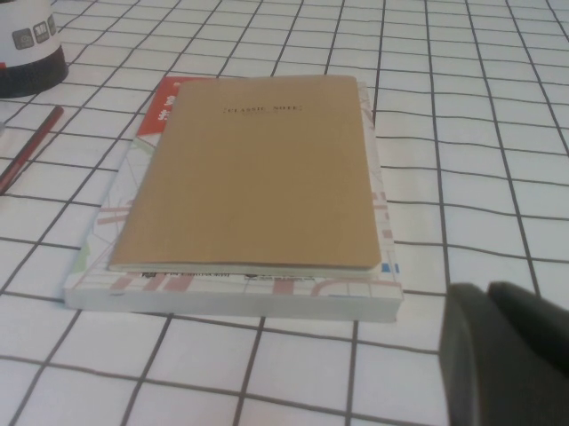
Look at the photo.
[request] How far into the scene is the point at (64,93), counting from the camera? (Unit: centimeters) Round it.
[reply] Roughly 49 centimeters from the viewpoint.
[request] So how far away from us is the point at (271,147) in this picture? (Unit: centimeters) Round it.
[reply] The depth is 37 centimeters.
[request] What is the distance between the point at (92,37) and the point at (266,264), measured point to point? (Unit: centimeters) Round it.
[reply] Approximately 43 centimeters.
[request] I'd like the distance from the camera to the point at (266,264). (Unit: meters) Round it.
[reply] It's about 0.28 meters away.
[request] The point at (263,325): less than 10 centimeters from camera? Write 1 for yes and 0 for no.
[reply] 0
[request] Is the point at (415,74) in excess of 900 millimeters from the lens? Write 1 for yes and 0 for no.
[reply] 0
